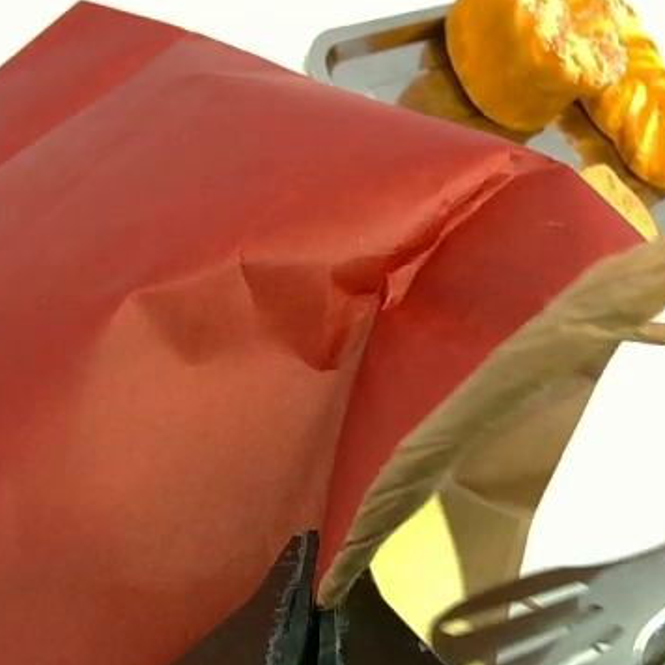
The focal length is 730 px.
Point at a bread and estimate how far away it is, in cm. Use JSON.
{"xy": [533, 30], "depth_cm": 46.6}
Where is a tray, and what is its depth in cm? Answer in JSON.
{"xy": [391, 60], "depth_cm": 50.7}
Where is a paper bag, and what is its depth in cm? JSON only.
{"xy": [116, 340], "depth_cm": 16.3}
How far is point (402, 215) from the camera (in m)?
0.153
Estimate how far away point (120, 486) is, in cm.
15.8
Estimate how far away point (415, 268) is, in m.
0.159
